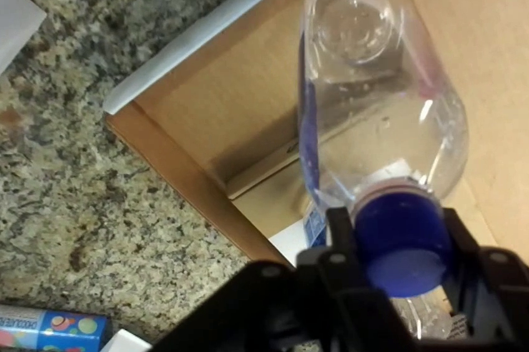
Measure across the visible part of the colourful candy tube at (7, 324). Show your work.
Actual span ≈ 3.4 cm
Edges: (5, 346), (10, 306)
Span in pixels = √((10 - 5)² + (346 - 306)²) = 40 px
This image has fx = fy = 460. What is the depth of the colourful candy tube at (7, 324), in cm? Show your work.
Distance = focal length × actual span / span in pixels = 460 × 3.4 / 40 = 39.1 cm
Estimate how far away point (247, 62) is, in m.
0.316
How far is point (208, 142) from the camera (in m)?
0.349
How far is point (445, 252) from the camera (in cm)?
14.2
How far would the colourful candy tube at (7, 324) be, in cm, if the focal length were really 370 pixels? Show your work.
Distance = focal length × actual span / span in pixels = 370 × 3.4 / 40 = 31.4 cm
